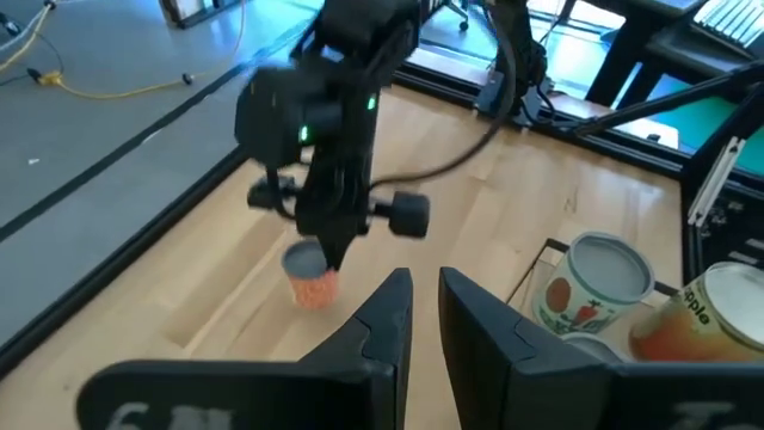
Prompt: Does the TCP fall short of the orange label @ column 313, row 277 after 150 mm along its heading? Reply YES or NO.
Response: YES

Prompt: What lateral offset separates the orange label @ column 313, row 277 from the gripper's fingertips (mm)? No need to be exact. Answer in a sentence.
Response: My estimate is 94 mm left.

